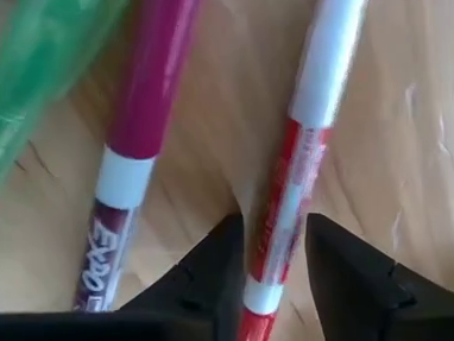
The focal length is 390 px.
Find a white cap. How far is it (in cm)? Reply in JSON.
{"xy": [330, 56], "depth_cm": 8.7}
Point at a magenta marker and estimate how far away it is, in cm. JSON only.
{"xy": [142, 105], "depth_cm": 8.0}
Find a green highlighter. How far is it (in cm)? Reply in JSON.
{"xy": [10, 105], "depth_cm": 7.5}
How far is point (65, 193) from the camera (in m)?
0.096
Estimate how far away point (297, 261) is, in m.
0.126
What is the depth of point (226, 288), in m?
0.069
